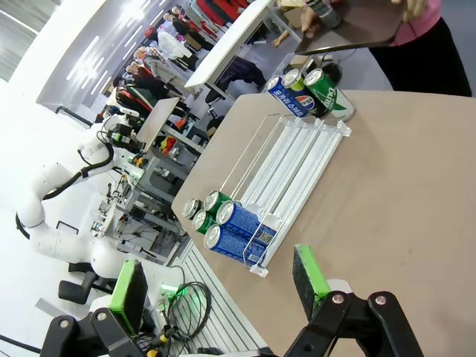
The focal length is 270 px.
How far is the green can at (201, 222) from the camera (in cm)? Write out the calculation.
True size ≈ 4.9 cm
Opposite edges: (194, 229), (210, 214)
Size in pixels = √((210 - 194)² + (229 - 214)²) = 22 px
Distance = focal length · true size / size in pixels = 270 · 4.9 / 22 = 60.1 cm
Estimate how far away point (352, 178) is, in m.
0.506
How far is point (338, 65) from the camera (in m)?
2.196
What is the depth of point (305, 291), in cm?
11.7
